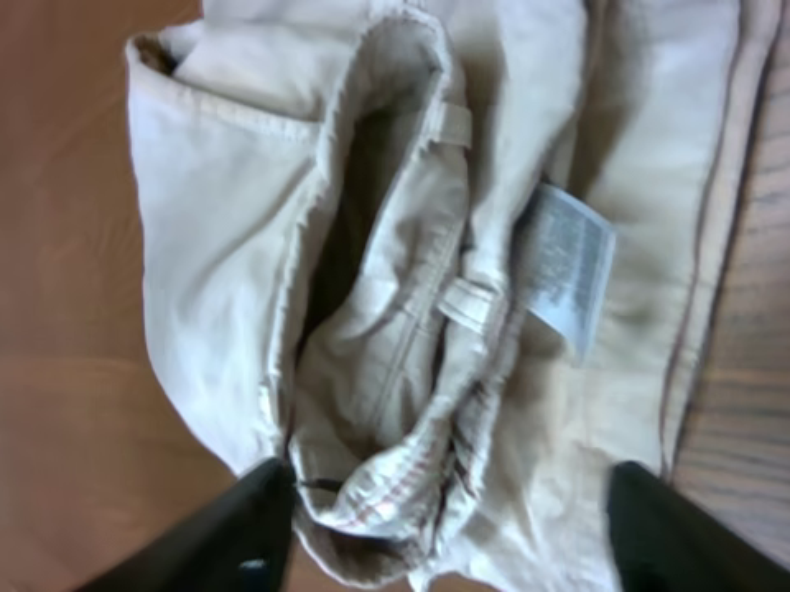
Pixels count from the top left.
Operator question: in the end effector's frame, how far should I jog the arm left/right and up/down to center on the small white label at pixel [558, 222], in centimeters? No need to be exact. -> Shift 3 cm to the right and 2 cm up.
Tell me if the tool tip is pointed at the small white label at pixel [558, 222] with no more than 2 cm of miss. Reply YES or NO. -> NO.
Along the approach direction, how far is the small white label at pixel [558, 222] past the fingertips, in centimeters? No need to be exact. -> Looks like 9 cm.
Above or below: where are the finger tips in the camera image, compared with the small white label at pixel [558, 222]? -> The finger tips appear below the small white label at pixel [558, 222] in the camera image.
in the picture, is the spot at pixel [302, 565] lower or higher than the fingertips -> In the picture, the spot at pixel [302, 565] appears lower than the fingertips.
